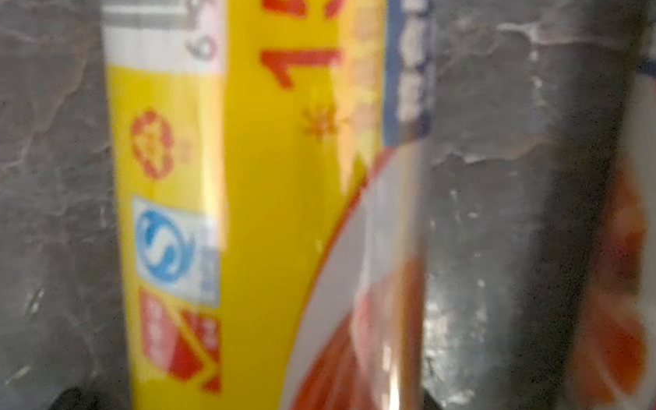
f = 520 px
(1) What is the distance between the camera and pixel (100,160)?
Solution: About 3.3 inches.
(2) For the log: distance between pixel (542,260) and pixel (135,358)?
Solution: About 3.0 inches.
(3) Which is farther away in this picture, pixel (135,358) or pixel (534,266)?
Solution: Pixel (534,266).
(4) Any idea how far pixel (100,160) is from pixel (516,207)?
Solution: About 3.0 inches.
